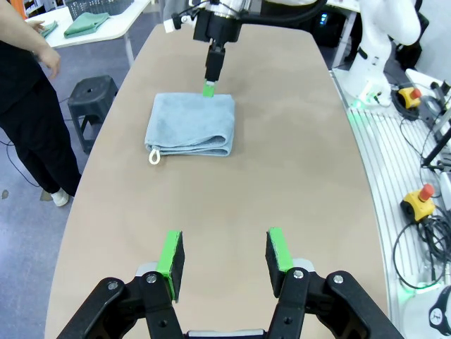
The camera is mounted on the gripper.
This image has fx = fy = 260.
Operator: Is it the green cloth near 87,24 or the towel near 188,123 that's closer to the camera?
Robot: I'd say the towel.
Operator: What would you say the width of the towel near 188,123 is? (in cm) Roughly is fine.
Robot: I'd say 19 centimeters.
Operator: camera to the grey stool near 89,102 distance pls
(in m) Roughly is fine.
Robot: It's roughly 1.27 meters from the lens.
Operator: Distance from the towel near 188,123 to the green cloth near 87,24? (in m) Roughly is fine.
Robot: About 0.77 meters apart.
